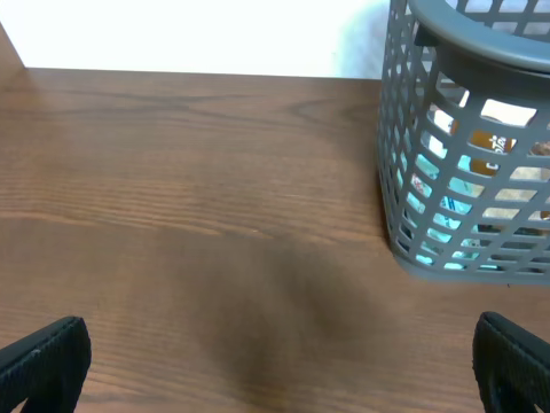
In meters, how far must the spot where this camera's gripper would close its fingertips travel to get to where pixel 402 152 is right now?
0.276

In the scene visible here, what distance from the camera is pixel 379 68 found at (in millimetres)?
640

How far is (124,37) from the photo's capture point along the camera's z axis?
2.100 ft

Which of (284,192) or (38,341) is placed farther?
(284,192)

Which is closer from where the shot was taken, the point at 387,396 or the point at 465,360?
the point at 465,360

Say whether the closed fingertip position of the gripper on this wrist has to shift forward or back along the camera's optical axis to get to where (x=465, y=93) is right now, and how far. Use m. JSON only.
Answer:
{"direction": "forward", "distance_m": 0.137}

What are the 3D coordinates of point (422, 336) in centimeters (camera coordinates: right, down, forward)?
(14.3, 12.7, 36.4)

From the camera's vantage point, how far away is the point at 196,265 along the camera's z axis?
41.7cm

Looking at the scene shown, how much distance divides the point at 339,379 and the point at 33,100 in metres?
0.653

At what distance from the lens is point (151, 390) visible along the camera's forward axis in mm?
334

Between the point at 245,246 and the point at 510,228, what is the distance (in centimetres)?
26.1

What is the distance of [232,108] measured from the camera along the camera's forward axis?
23.85 inches

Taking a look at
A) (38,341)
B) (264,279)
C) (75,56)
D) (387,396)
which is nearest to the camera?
(38,341)

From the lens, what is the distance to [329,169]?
1.684 feet

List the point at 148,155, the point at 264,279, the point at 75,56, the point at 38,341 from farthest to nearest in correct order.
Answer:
the point at 75,56 → the point at 148,155 → the point at 264,279 → the point at 38,341

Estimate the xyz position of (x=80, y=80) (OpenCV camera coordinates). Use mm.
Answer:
(-355, -229, 666)

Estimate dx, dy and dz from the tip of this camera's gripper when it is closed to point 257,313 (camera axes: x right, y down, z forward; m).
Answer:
(-0.015, 0.076, 0.285)

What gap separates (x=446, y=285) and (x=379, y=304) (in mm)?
77

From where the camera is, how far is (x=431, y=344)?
1.179 ft

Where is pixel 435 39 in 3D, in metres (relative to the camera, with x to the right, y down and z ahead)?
(0.091, -0.095, 0.212)

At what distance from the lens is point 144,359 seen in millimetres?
351

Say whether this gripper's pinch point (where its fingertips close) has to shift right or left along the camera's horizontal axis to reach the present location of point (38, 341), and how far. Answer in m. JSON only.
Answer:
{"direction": "left", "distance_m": 0.046}

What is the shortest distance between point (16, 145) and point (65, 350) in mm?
599

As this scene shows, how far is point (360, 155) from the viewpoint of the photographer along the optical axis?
53.0cm

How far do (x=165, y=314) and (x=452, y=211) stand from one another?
287 millimetres

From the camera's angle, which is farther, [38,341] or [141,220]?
[141,220]

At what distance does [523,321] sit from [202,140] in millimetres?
452
